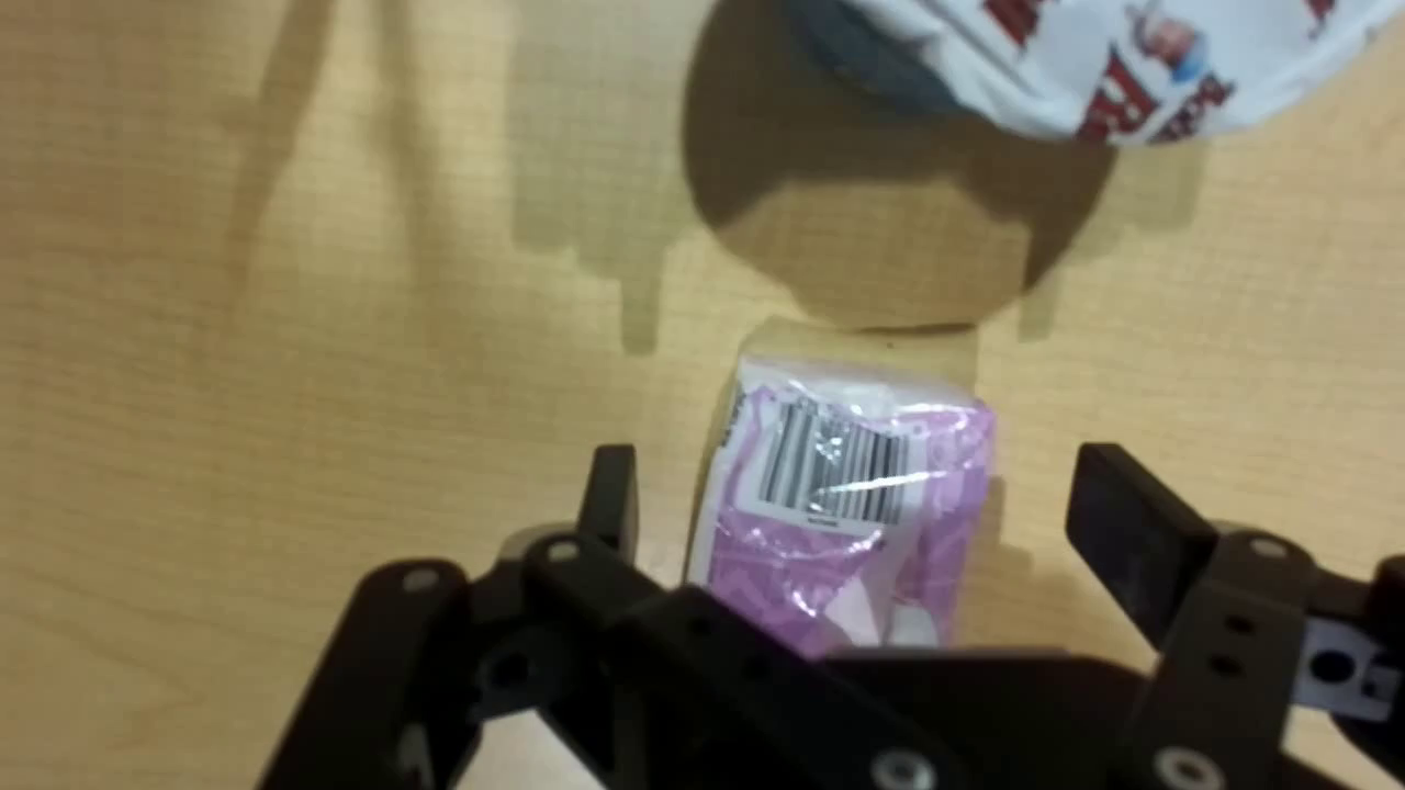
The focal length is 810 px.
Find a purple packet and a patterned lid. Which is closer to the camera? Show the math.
Purple packet: at (844, 526), depth ≈ 18.2 cm
Patterned lid: at (1151, 76), depth ≈ 10.1 cm
Depths: 10.1 < 18.2
Closer to the camera: patterned lid
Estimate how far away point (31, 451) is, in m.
0.193
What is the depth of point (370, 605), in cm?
10.2
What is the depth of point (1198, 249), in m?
0.193
